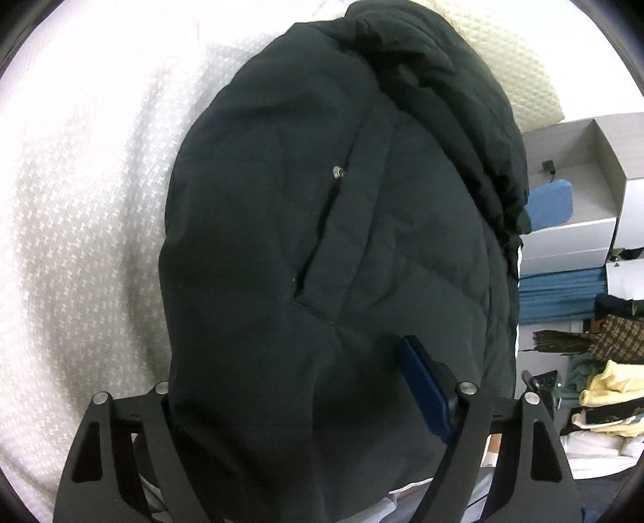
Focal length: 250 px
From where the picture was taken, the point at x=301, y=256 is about 0.111 metres away.
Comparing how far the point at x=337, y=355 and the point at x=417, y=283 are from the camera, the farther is the point at x=417, y=283.
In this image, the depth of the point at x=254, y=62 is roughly 0.104 metres.
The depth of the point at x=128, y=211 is 0.090 metres.
